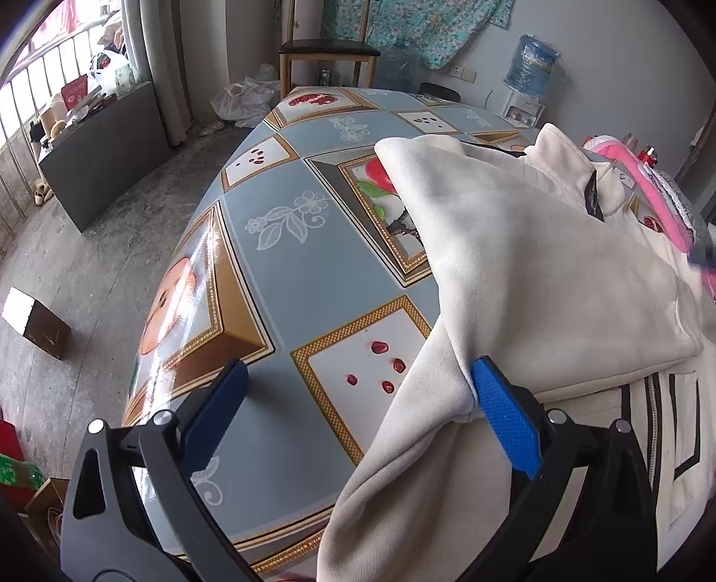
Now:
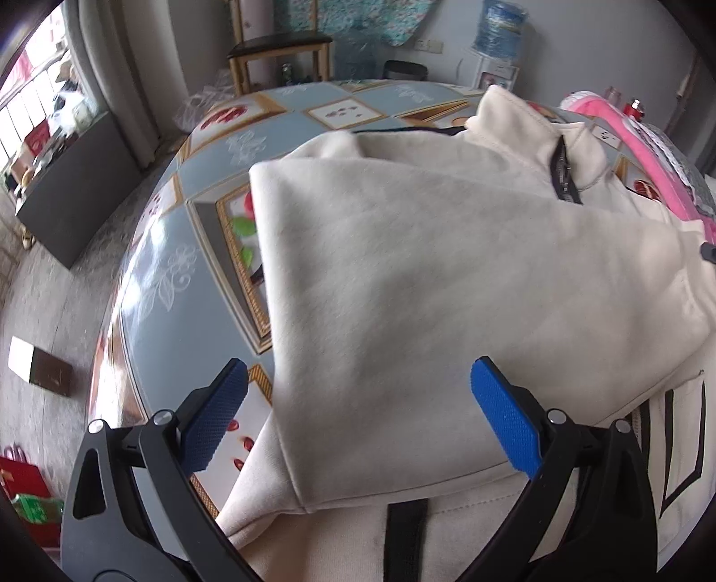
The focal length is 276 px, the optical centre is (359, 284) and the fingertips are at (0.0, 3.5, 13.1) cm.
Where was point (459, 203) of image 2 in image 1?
[535, 206]
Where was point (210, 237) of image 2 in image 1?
[337, 190]
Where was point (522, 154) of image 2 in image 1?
[566, 181]
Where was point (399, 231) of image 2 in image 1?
[512, 209]
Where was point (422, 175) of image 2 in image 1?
[512, 180]
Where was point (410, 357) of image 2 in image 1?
[528, 299]
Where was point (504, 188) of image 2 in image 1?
[561, 201]
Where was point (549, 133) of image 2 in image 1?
[586, 167]
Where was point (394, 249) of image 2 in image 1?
[514, 220]
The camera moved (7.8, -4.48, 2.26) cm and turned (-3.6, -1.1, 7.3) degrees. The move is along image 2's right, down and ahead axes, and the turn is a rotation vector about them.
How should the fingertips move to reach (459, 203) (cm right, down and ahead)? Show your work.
Same point in image 1: (535, 206)
Lens distortion: too large to triangulate
Depth by eye ≈ 15.8 cm
Right of the camera ≈ 6.2 cm
Down from the camera ≈ -5.0 cm
Offset = (right, down, depth) - fingertips = (6.2, -5.0, 15.8) - (0.0, 3.5, 13.1) = (6.2, -8.5, 2.7) cm
Between the fingers? no
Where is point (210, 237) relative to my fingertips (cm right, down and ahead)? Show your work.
Same point in image 1: (337, 190)
Lens distortion: too large to triangulate
Depth by eye ≈ 15.8 cm
Right of the camera ≈ -9.7 cm
Down from the camera ≈ -3.1 cm
Offset = (right, down, depth) - fingertips = (-9.7, -3.1, 15.8) - (0.0, 3.5, 13.1) = (-9.7, -6.6, 2.7) cm
Between the fingers? no
